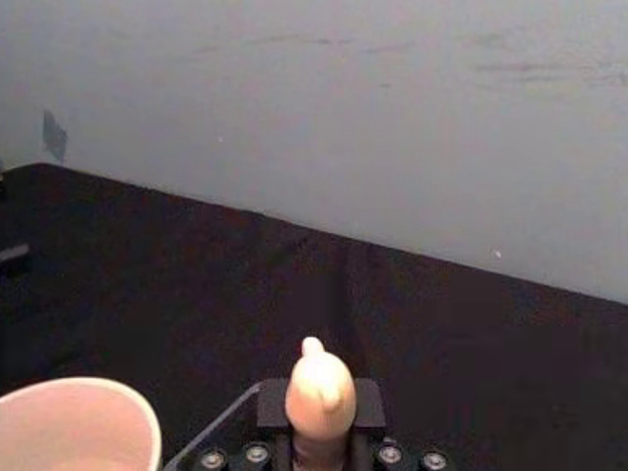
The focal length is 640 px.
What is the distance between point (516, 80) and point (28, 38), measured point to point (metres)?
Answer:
Somewhere around 0.609 metres.
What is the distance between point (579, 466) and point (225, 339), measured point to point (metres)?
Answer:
Somewhere around 0.243 metres.
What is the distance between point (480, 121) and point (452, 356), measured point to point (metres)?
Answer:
Somewhere around 0.161 metres.
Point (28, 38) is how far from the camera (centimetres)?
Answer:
It's roughly 76.0 centimetres from the lens.
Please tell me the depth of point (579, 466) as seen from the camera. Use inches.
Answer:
The camera is 13.3 inches from point (579, 466).
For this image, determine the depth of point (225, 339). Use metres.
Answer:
Its depth is about 0.471 metres.
